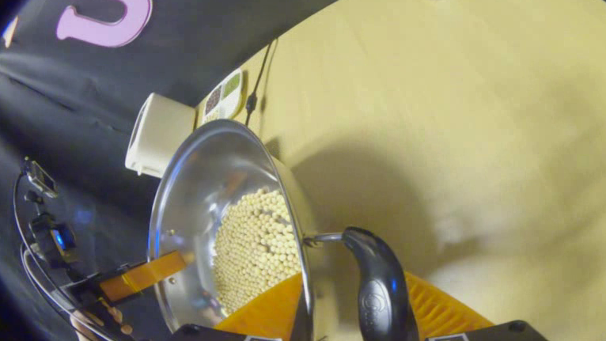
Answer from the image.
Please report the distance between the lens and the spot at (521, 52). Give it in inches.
7.6 in or so.
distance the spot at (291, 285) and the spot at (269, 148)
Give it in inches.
My estimate is 13.6 in.
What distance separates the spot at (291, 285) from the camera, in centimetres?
Depth: 12.5 cm.
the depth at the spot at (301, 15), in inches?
That's 20.1 in.
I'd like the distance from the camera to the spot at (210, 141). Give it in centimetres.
24.3 cm.
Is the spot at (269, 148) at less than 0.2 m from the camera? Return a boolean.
False
